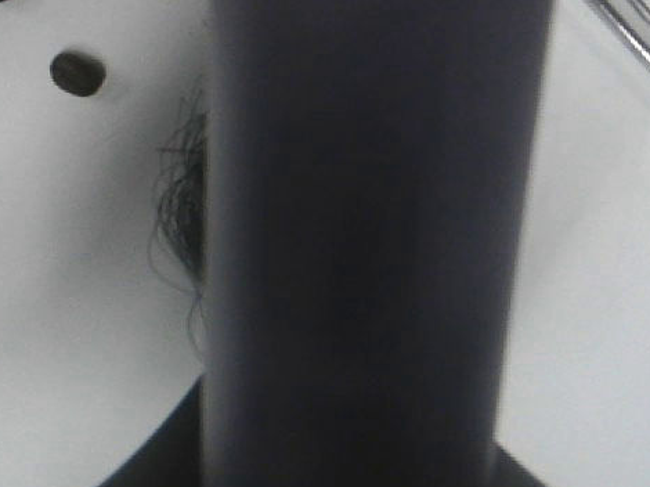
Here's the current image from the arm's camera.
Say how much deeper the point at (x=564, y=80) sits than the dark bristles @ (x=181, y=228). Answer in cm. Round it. The point at (x=564, y=80) sits 3 centimeters further back.
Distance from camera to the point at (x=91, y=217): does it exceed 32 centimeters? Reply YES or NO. NO
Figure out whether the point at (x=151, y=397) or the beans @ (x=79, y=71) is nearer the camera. The nearer one is the beans @ (x=79, y=71).
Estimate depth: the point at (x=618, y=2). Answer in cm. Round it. About 19 centimeters.
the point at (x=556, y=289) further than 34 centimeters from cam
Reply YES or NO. NO
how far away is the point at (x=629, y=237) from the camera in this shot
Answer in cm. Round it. 21 centimeters from the camera.
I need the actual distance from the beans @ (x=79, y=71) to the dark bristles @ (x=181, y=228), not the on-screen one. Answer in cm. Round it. Around 4 centimeters.
